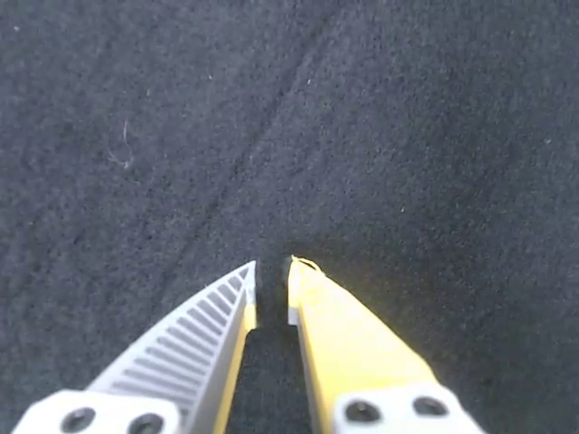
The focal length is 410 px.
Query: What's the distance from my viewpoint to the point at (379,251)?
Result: Depth: 13.8 cm.
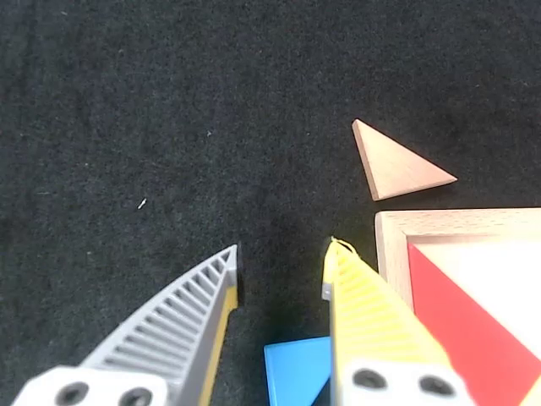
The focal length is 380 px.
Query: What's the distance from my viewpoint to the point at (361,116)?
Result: Depth: 16.9 cm.
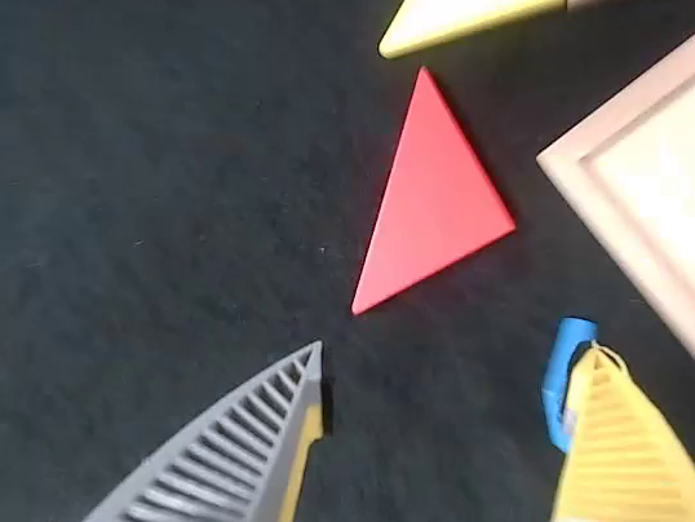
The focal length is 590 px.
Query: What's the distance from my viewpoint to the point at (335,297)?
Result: Depth: 23.0 cm.
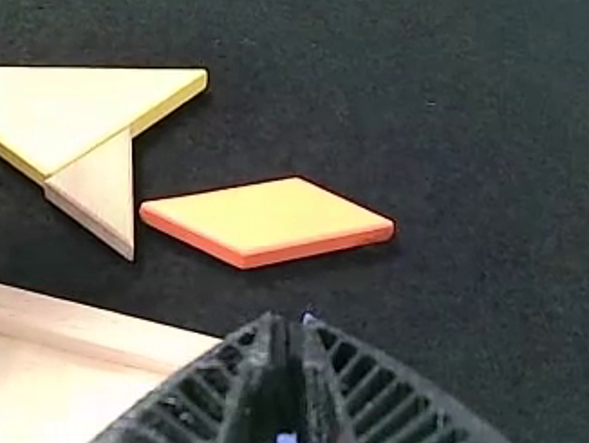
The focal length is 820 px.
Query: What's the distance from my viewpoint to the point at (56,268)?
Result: Depth: 23.2 cm.
